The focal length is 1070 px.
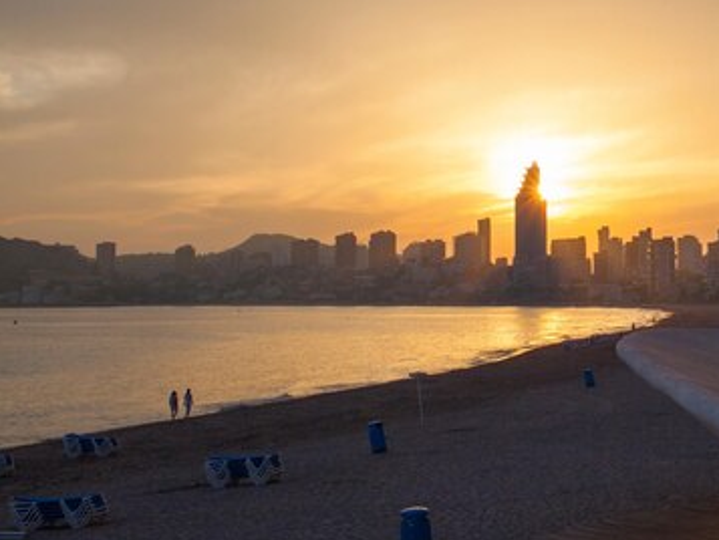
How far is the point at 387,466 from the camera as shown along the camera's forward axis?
72.0 feet

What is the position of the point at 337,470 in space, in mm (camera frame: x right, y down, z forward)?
(-450, 4157, 22262)

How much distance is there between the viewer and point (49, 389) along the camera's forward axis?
63.6 metres

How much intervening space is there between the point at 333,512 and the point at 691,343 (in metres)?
6.18

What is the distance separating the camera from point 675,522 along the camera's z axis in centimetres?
1205

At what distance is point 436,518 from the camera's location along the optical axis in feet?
49.0

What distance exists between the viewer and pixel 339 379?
67.1 metres

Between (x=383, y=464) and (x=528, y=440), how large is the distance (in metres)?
3.92

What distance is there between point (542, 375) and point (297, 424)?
20.7 metres

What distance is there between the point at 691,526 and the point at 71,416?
4183 cm

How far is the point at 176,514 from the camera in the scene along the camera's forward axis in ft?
60.7

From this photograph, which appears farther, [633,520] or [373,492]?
[373,492]

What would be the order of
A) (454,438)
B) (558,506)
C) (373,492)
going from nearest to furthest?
(558,506) → (373,492) → (454,438)

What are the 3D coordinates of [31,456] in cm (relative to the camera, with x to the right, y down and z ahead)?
(-962, 550, 3258)

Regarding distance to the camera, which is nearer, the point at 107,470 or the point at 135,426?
the point at 107,470

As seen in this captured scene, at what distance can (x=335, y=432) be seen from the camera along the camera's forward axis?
33.4 m

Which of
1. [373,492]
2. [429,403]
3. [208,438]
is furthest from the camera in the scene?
[429,403]

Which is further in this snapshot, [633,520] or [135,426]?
[135,426]

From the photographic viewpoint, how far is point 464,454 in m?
22.9

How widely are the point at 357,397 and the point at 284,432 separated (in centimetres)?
1233

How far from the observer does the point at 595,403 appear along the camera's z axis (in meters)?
32.7

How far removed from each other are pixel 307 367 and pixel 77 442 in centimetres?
4758

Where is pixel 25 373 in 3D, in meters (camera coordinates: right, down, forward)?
(-23.08, 7.23, 76.88)
